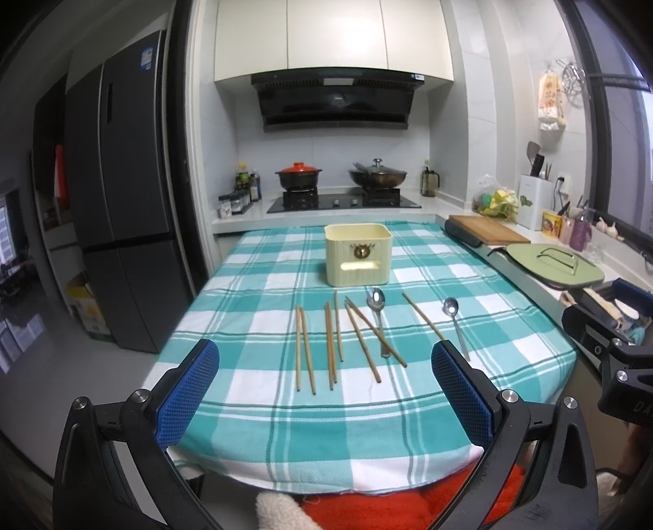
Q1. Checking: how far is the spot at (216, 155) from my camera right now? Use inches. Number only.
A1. 42.1

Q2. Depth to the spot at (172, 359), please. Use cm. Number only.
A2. 38.8

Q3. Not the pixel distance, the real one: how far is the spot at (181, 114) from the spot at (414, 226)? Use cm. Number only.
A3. 110.2

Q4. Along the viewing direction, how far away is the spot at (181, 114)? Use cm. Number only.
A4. 75.3

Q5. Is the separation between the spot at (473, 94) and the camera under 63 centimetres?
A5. No.

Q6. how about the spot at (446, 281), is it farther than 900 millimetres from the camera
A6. No.

